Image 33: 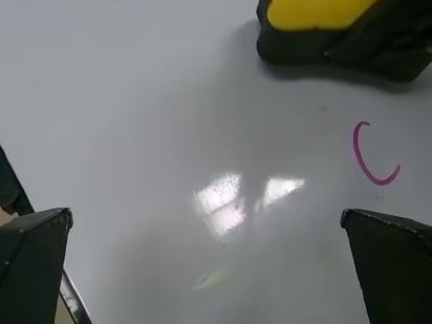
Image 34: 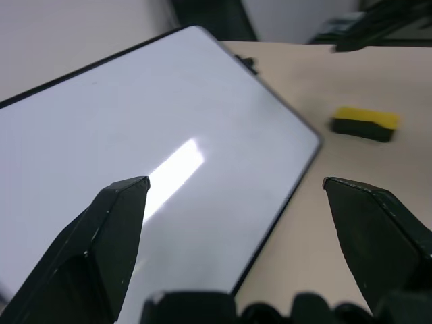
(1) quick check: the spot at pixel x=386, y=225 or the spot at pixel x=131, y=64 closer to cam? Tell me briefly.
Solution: Looks like the spot at pixel x=386, y=225.
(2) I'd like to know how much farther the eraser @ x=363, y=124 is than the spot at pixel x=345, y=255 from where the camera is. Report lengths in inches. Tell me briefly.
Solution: Roughly 8.6 inches.
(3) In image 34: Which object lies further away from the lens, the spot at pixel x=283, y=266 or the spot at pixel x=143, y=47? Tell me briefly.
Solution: Looks like the spot at pixel x=143, y=47.
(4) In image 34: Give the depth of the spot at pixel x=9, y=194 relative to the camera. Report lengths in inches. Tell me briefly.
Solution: 5.9 inches, roughly.
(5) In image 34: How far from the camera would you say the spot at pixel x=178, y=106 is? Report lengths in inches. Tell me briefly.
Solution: Depth: 9.0 inches.
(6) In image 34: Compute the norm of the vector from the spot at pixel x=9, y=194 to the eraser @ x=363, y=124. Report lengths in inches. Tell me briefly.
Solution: Close to 13.2 inches.
